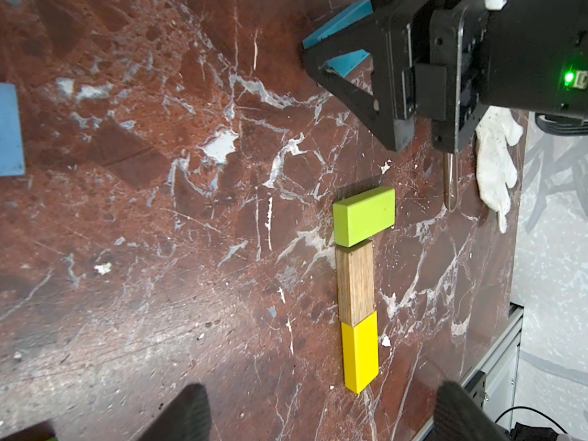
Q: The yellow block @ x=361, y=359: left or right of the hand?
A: right
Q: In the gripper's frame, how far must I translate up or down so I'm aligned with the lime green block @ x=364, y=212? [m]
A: 0.039 meters down
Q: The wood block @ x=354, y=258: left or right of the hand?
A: right
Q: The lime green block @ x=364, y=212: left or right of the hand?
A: right
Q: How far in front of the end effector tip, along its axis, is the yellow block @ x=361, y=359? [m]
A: ~0.142 meters
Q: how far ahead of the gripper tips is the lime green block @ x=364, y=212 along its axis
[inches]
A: ~6.8 inches
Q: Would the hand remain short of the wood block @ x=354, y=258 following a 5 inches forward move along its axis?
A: yes
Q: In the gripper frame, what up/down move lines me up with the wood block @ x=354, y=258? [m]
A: 0.068 meters down
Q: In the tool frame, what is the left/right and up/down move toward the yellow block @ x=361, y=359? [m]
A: 0.033 meters right, then 0.151 meters down
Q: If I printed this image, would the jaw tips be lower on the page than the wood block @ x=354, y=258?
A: yes
